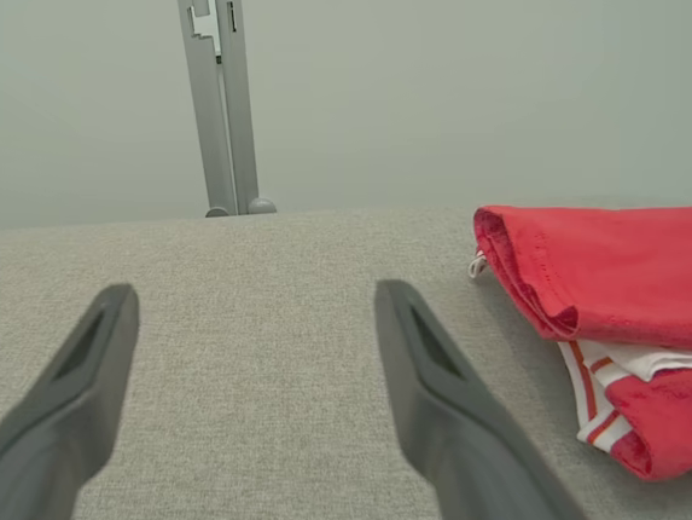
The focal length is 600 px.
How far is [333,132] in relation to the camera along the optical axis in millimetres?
808

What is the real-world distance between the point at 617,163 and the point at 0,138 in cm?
83.5

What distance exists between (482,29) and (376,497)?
0.651 m

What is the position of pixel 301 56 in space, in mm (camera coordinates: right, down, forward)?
(-57, -258, 756)

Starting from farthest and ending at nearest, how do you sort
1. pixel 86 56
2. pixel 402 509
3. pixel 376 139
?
1. pixel 376 139
2. pixel 86 56
3. pixel 402 509

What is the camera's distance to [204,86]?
2.479ft

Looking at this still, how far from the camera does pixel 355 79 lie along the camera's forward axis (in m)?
0.777

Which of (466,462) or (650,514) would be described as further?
(650,514)

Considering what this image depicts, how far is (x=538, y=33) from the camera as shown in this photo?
772 millimetres

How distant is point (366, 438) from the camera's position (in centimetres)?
28.3

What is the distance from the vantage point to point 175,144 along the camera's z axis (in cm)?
78.6

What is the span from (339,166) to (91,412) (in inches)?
30.19

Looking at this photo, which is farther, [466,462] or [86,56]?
[86,56]

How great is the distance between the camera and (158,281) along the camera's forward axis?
399 millimetres

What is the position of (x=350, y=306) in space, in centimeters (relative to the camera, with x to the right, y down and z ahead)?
(0.2, 2.9, 37.2)

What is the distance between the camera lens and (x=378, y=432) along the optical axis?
28.6cm

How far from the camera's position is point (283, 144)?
81.1cm

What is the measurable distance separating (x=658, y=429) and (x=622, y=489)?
0.040m

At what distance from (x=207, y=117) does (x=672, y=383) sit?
0.650m

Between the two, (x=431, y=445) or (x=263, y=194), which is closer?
(x=431, y=445)

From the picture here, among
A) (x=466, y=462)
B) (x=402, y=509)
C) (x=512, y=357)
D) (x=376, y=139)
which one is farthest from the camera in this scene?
(x=376, y=139)

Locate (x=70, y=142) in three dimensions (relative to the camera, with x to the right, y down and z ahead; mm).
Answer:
(-375, -162, 764)
